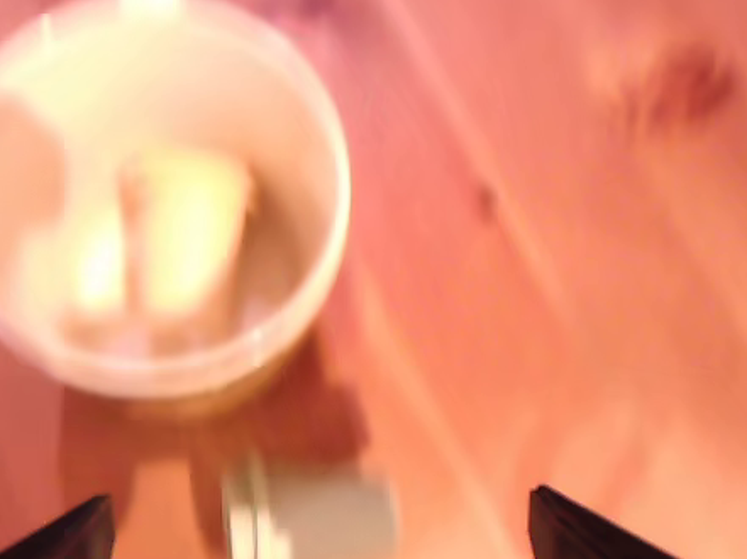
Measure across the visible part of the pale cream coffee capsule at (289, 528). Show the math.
Actual size ≈ 4.5 cm
Edges: (227, 536), (397, 515)
Size in pixels = √((397 - 227)² + (536 - 515)²) = 171 px
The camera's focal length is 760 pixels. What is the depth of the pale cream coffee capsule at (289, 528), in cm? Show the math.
Distance = focal length · actual size / size in pixels = 760 · 4.5 / 171 = 20.0 cm
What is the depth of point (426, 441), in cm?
22.3
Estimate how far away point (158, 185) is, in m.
0.200
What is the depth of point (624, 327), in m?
0.231
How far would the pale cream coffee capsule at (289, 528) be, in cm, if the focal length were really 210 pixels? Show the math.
Distance = focal length · actual size / size in pixels = 210 · 4.5 / 171 = 5.5 cm
